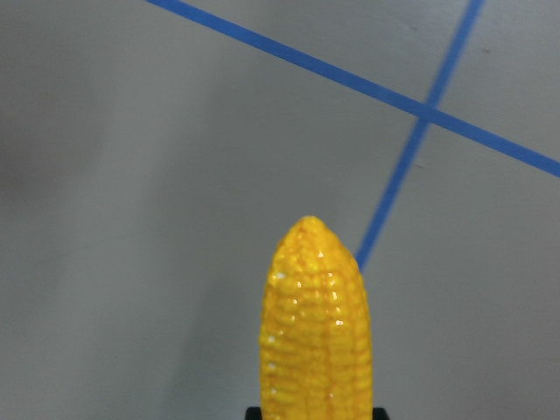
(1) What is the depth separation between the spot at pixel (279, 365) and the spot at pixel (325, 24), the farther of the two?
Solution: 133 mm.
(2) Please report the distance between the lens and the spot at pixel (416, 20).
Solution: 296 mm.
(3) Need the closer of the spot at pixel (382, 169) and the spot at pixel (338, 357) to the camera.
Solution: The spot at pixel (338, 357).
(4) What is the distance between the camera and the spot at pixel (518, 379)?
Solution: 319 mm.
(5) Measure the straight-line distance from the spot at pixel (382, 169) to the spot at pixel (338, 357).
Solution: 181 mm.
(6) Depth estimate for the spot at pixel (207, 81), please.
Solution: 316 mm.
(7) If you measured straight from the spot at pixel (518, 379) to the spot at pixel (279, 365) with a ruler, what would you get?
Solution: 251 mm.
